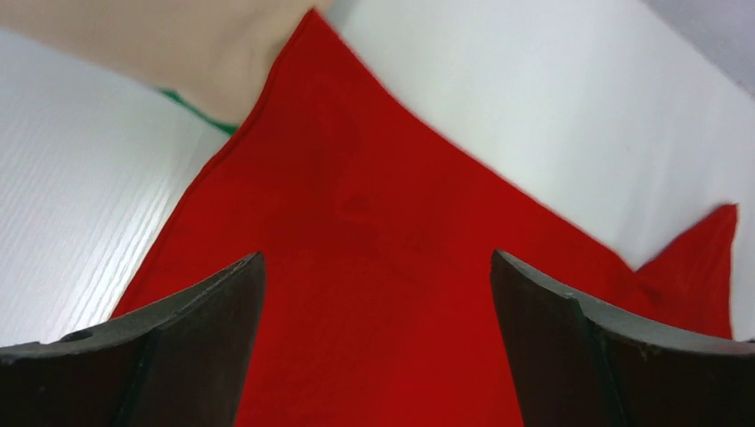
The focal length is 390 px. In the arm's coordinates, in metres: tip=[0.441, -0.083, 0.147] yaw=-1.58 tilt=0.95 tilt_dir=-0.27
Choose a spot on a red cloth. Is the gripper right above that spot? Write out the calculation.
Red cloth: pixel (336, 189)
Going straight down, the gripper lands at: (316, 245)
Offset right in the picture ≈ 0.015 m
Offset up in the picture ≈ 0.040 m
Picture right, in the arm's axes = (cos(yaw), sin(yaw)) = (cos(-1.58), sin(-1.58)) = (-0.009, -1.000)
Picture up, in the arm's axes = (-sin(yaw), cos(yaw)) = (1.000, -0.009)
Move = offset right * picture right + offset up * picture up = 0.015 * (-0.009, -1.000) + 0.040 * (1.000, -0.009) = (0.040, -0.015) m
Target = tip + move = (0.441, -0.083) + (0.040, -0.015) = (0.481, -0.098) m
Length of the move = sqrt(0.040^2 + (-0.015)^2) = 0.043 m
Lined up (within 0.02 m)? 0.043 >= 0.02, so no
